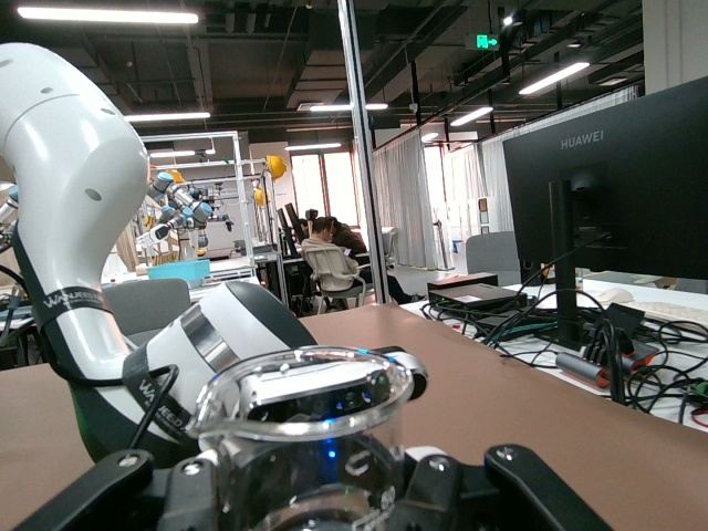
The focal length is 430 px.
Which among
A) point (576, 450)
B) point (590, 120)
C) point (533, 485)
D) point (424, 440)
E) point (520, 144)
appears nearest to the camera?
point (533, 485)

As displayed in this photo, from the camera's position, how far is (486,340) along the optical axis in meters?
0.91

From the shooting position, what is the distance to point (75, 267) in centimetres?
35.1

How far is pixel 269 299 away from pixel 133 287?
201.9cm

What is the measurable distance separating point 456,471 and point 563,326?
2.811 ft

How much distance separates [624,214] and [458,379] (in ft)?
1.47

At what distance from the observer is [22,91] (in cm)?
35.9

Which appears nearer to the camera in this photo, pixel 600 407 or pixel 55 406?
pixel 600 407

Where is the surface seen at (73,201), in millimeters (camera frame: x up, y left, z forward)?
(54, 232, 348)

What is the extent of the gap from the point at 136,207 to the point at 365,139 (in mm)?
1037

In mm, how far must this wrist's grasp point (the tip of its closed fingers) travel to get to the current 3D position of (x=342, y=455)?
65

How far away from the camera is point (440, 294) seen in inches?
49.29

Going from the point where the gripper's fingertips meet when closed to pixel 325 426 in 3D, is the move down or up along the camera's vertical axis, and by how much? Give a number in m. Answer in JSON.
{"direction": "up", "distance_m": 0.023}

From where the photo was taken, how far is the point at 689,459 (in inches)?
17.54

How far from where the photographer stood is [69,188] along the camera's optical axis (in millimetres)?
346

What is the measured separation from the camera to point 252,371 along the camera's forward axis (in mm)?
142

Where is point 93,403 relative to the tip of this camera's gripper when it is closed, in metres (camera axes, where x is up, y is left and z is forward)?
(-0.038, 0.178, 0.142)

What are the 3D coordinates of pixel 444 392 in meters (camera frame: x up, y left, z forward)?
(-0.200, -0.141, 0.686)

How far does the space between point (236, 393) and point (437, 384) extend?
0.63 metres

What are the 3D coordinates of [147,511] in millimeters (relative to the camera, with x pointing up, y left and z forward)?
(-55, 47, 96)

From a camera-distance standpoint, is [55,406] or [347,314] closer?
[55,406]

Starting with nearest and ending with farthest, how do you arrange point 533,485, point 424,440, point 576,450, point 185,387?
point 533,485 < point 185,387 < point 576,450 < point 424,440

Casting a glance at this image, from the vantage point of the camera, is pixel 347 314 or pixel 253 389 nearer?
pixel 253 389

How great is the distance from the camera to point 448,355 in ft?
2.81

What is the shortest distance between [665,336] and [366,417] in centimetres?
92.2

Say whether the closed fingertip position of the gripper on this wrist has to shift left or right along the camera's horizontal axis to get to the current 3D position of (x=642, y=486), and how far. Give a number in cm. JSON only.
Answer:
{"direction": "right", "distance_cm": 29.1}

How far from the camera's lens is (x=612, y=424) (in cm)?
53.0
